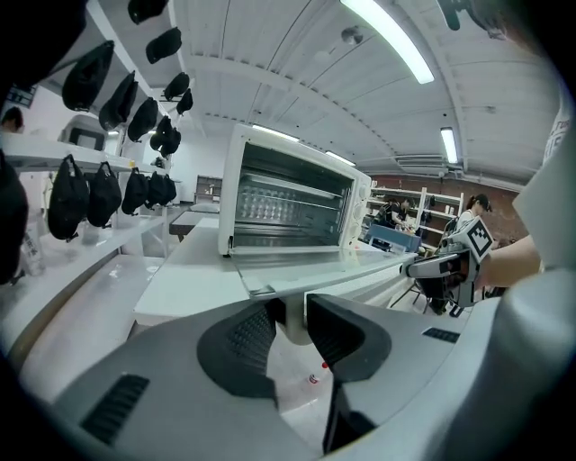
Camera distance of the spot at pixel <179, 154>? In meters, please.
3.31
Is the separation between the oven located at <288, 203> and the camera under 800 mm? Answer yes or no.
yes
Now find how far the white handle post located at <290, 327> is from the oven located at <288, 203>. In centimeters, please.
49
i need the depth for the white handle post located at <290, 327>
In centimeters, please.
10
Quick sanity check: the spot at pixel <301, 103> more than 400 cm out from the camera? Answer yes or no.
no
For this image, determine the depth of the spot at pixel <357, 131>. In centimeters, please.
242
